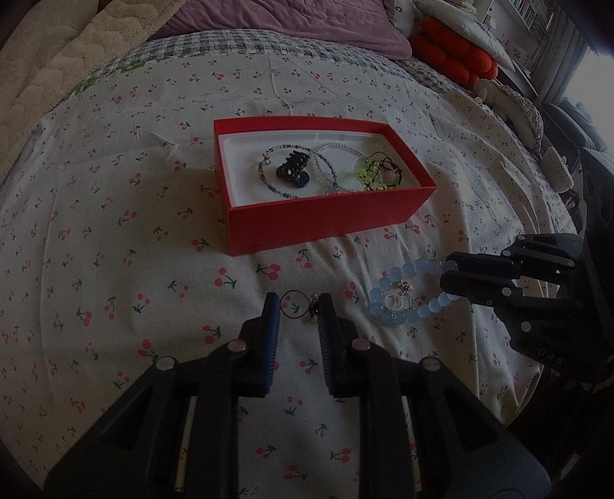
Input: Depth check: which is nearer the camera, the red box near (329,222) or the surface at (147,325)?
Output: The surface at (147,325)
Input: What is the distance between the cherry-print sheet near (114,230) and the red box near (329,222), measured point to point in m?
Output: 0.172 m
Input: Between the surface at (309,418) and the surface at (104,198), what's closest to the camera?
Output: The surface at (309,418)
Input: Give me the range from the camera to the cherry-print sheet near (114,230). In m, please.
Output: 0.149 m
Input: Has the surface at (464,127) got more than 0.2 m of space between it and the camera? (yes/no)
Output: Yes
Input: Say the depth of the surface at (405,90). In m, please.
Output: 0.376 m
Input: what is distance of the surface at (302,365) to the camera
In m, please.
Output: 0.141 m
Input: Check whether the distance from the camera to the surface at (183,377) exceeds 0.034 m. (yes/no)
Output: Yes
